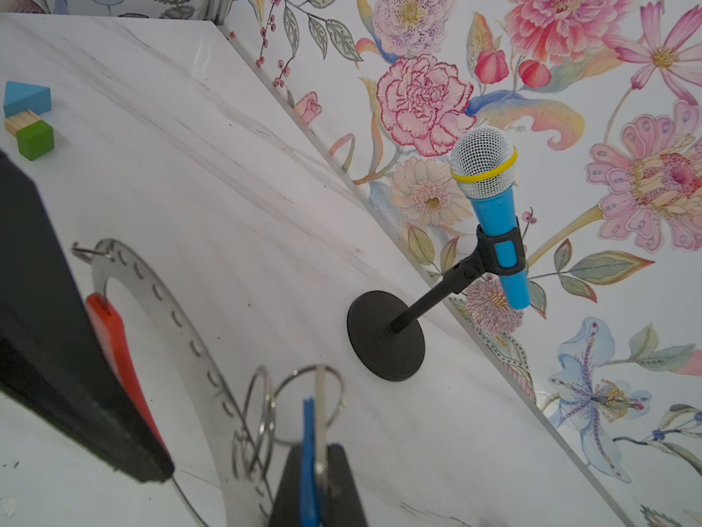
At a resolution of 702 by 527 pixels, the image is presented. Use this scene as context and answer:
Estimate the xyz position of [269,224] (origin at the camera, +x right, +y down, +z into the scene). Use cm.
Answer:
(-11.3, -5.1, 49.8)

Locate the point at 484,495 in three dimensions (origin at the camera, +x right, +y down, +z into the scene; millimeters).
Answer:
(153, 254, 464)

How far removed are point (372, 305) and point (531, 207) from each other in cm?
25.7

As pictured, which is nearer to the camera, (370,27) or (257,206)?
(257,206)

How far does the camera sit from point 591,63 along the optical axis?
45.1 cm

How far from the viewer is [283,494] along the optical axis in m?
0.08

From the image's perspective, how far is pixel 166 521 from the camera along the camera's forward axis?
28.5cm

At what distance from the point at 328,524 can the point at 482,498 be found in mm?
468

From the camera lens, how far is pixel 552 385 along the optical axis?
2.028 feet

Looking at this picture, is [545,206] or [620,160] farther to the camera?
[545,206]

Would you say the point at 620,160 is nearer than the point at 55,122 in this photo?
No

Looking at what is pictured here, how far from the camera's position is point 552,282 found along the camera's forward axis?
0.57 m

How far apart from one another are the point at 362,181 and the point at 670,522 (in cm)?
65.0

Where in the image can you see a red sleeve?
(120, 341)

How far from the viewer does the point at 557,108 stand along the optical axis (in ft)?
1.59

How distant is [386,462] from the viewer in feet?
1.36

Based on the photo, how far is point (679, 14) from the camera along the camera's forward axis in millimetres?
401

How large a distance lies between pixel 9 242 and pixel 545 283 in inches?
24.05
